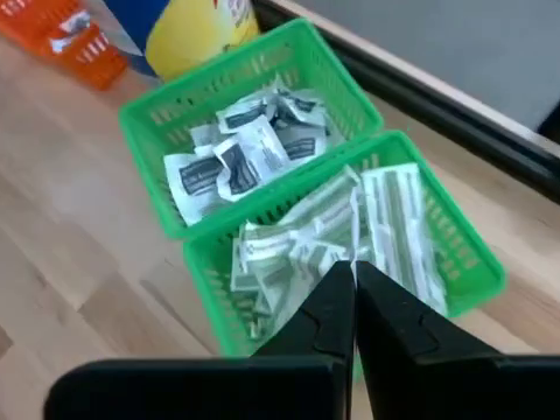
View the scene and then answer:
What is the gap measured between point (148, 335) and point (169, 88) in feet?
0.572

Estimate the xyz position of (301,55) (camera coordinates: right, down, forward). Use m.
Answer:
(0.018, -0.121, 0.295)

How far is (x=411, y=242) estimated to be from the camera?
0.203m

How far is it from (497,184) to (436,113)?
2.72 inches

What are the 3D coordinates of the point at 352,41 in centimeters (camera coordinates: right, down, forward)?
(6.3, -14.4, 31.7)

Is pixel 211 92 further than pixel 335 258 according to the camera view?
Yes

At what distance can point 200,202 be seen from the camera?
0.840ft

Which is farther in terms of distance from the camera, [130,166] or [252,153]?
[130,166]

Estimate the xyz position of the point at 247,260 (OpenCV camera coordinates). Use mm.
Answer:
(-18, 29, 223)

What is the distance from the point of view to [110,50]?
345mm

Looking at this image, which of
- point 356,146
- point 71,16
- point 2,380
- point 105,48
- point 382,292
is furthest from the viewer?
point 71,16

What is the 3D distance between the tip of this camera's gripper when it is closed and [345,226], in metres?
0.112

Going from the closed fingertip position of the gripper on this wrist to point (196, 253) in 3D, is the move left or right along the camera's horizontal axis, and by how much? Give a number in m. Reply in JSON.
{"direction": "left", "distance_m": 0.071}

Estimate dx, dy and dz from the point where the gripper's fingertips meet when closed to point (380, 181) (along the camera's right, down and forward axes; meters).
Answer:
(0.037, -0.035, 0.110)

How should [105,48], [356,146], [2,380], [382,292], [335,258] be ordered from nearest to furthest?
[382,292] < [335,258] < [356,146] < [2,380] < [105,48]

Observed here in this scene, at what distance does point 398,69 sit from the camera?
0.294 metres

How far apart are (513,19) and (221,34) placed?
1107 millimetres

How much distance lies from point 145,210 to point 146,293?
0.066 meters

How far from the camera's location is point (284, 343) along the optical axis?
0.201 feet

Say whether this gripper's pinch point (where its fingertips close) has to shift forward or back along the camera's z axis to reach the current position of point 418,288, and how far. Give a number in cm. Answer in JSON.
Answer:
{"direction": "forward", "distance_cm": 8.5}

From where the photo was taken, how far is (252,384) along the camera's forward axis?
0.116 feet

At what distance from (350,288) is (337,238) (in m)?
0.133

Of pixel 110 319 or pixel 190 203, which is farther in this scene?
pixel 110 319

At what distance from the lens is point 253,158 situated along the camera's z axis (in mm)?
254

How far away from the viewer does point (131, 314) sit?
0.281 meters

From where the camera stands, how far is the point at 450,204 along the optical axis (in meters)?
0.206

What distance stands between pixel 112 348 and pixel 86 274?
0.060m
